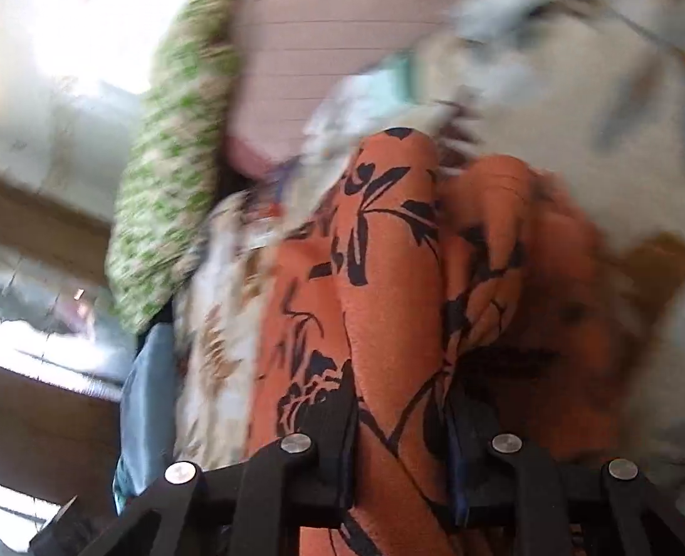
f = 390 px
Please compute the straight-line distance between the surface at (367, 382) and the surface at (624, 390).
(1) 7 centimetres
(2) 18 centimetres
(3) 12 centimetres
(3) 12 centimetres
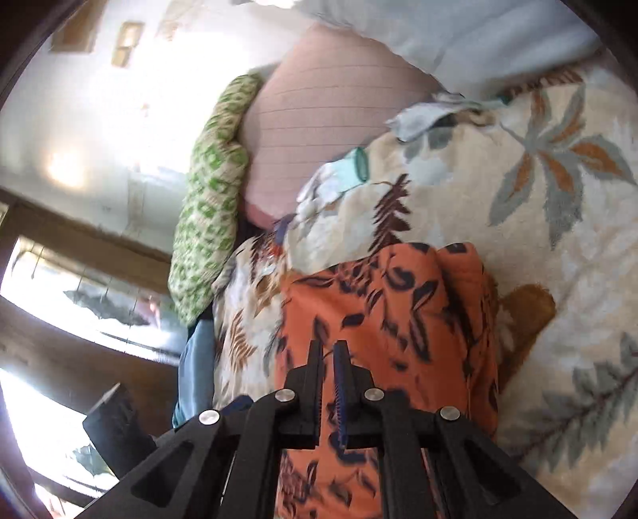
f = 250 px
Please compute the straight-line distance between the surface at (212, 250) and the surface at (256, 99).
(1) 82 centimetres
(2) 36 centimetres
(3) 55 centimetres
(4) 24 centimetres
(2) 36 centimetres
